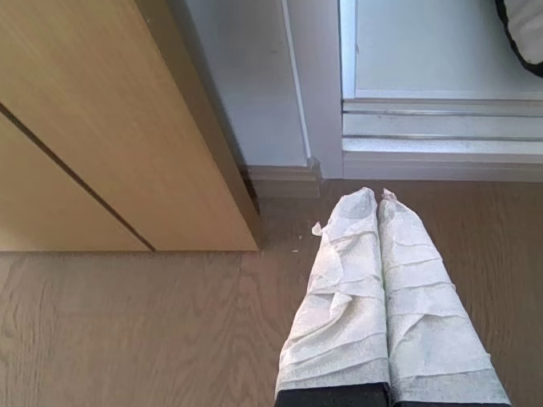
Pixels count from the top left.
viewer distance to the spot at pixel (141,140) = 488mm.
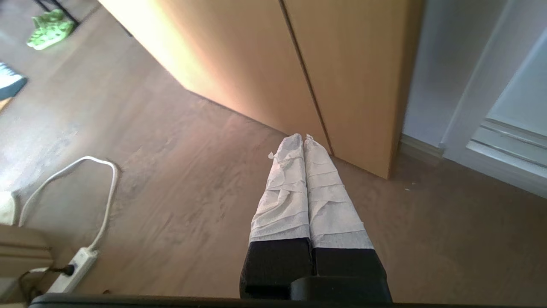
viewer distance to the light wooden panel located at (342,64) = 391mm.
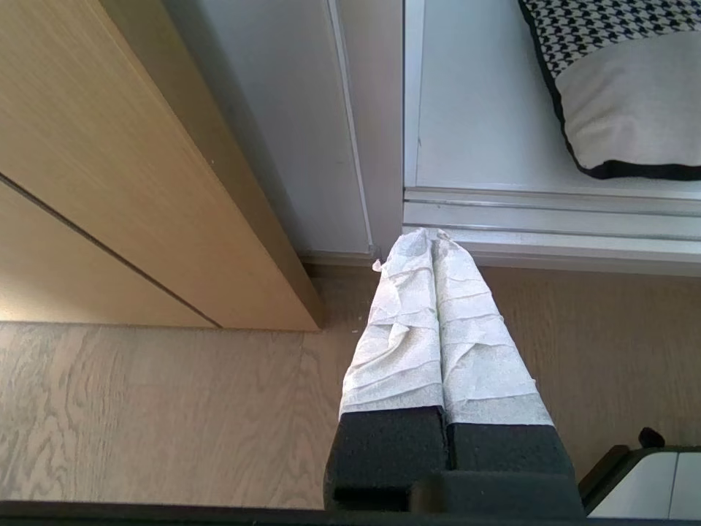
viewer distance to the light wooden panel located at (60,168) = 338mm.
